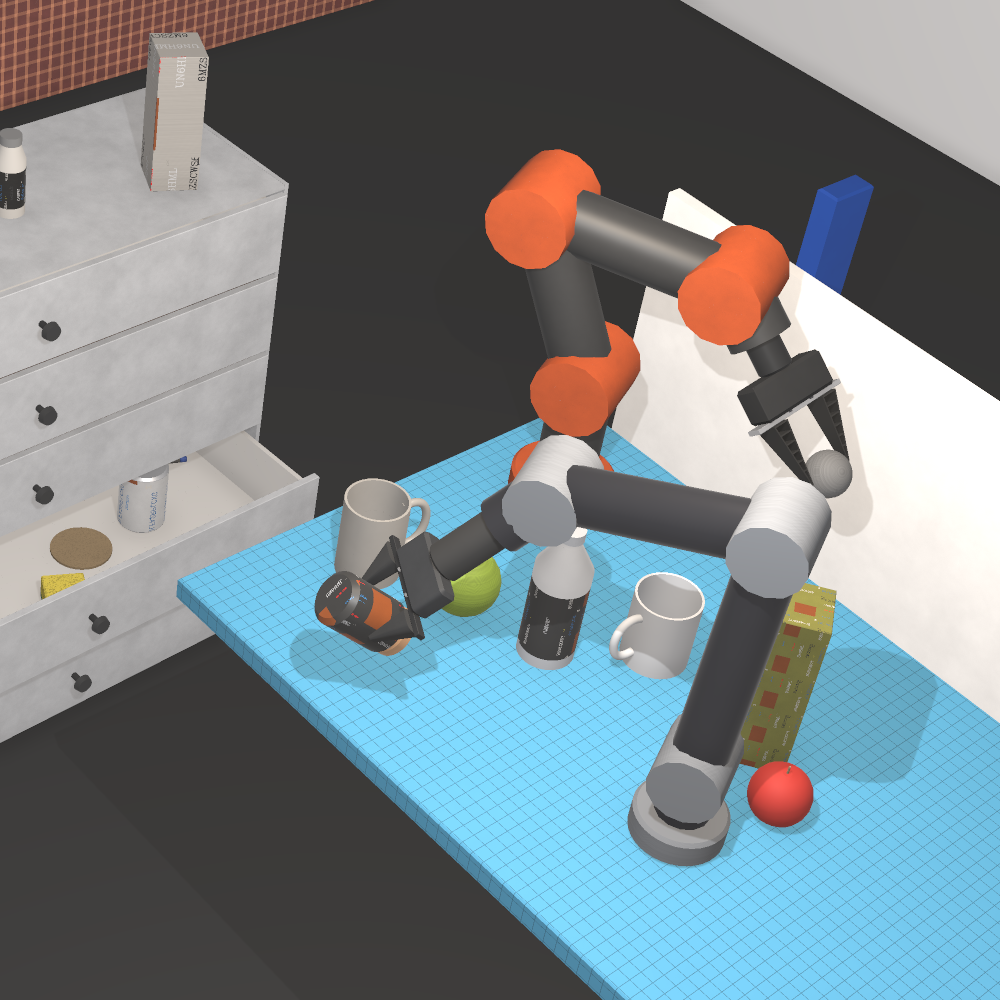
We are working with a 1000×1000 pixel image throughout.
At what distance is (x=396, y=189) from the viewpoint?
462.1 centimetres

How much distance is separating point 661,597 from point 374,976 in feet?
2.691

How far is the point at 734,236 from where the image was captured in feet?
8.281

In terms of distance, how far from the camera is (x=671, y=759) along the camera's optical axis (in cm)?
222.3

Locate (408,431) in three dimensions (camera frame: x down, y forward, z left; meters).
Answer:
(-0.124, 3.988, 0.165)

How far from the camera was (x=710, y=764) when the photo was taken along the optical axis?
2223 millimetres

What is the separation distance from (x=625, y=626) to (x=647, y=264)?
41.0 cm

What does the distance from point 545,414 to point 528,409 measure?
1.484 meters

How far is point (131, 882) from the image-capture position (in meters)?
3.090

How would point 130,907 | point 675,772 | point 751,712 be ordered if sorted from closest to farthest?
point 675,772 → point 751,712 → point 130,907

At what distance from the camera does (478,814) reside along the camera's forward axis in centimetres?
230.2

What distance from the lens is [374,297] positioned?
14.108ft

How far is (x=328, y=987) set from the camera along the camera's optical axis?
3005mm

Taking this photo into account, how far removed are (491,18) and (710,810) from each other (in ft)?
11.143

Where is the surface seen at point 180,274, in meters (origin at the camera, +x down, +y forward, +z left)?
(-0.319, 3.122, 0.452)

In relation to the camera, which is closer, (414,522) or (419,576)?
(419,576)

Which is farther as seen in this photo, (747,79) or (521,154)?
(747,79)
